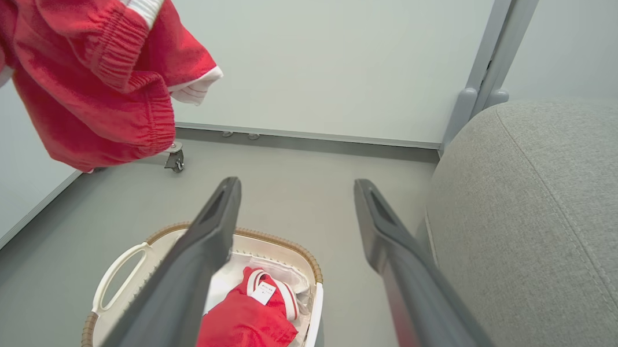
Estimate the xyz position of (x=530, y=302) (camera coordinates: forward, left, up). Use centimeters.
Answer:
(25.7, -19.1, -11.1)

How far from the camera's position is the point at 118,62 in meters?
0.134

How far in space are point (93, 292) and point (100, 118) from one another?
55.2cm

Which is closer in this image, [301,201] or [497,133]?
[497,133]

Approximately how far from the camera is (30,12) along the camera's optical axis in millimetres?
119

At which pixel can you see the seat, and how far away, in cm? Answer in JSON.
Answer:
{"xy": [554, 233], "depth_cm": 26.5}

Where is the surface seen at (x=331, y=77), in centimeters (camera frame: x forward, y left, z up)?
(69.4, -5.6, 23.4)

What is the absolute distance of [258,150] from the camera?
0.872 m

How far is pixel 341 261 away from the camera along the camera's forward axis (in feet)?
1.947

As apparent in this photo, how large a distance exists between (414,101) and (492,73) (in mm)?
168

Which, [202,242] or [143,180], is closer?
[202,242]

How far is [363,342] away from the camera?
0.481m

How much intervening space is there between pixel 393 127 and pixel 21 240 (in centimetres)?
96.2

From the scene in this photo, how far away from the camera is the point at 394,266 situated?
7.6 centimetres

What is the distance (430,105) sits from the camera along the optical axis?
706 mm

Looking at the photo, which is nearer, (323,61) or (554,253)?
(554,253)

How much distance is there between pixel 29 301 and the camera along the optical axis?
0.509 meters

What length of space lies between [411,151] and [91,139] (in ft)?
2.689
